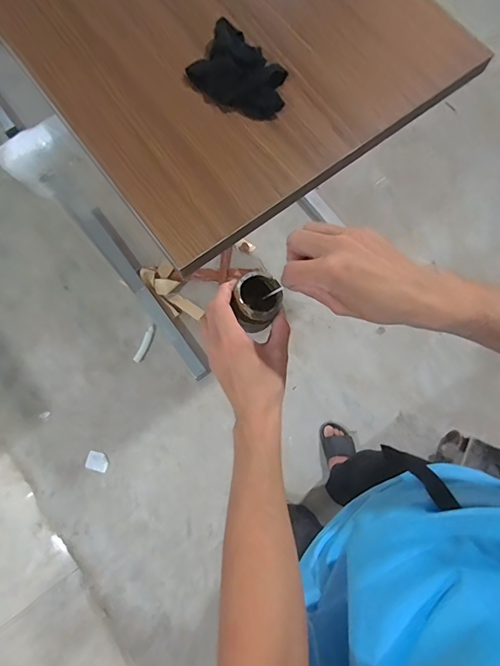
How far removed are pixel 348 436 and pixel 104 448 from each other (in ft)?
2.80

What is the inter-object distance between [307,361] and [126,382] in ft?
2.15

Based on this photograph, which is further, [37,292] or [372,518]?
[37,292]

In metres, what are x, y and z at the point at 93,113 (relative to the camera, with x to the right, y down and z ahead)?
(-0.270, -0.378, 0.677)

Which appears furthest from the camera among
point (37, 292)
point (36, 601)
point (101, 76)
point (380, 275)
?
point (37, 292)

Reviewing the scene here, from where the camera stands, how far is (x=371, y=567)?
368mm

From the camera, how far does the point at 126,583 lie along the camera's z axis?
51.50 inches

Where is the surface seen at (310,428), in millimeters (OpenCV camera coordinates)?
(218, 344, 1414)

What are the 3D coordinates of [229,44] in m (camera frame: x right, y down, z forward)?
(-0.035, -0.484, 0.659)

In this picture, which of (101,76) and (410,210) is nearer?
(101,76)

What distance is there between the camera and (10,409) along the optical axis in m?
1.44

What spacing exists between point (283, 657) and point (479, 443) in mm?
1075

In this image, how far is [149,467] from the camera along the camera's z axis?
135.7cm

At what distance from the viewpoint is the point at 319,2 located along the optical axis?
2.437ft

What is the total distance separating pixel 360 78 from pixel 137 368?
3.574 ft

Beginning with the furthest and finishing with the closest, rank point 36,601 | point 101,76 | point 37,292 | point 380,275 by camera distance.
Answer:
point 37,292, point 36,601, point 101,76, point 380,275

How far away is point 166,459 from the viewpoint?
1355 mm

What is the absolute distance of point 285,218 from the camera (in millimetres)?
1558

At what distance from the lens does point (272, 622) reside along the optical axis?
33.1 centimetres

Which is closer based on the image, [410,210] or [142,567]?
[142,567]

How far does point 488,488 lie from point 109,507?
3.935 ft

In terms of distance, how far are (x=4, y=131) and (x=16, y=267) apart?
1.842ft

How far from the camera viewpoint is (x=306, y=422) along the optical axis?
4.659 feet
